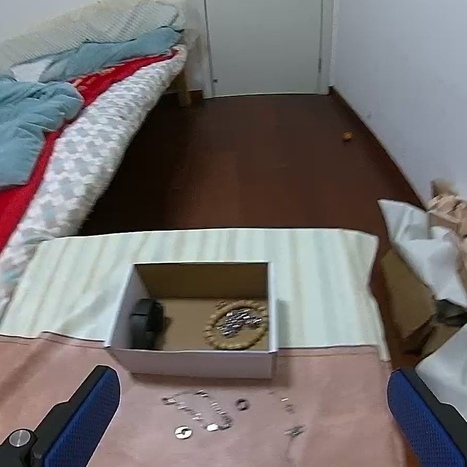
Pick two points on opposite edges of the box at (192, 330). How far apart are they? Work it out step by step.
Physical span ≈ 13.7 cm
Edge pixels: (192, 263), (192, 376)
Apparent span = 376 − 263 = 113 px
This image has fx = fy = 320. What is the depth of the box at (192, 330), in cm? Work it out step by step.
Distance from the camera = focal length × physical span ÷ apparent span = 320 × 13.7 ÷ 113 = 38.8 cm
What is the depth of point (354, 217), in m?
1.227
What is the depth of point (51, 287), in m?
0.461
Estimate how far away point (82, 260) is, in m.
0.496
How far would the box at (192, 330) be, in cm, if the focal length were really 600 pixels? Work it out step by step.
Distance from the camera = focal length × physical span ÷ apparent span = 600 × 13.7 ÷ 113 = 72.7 cm
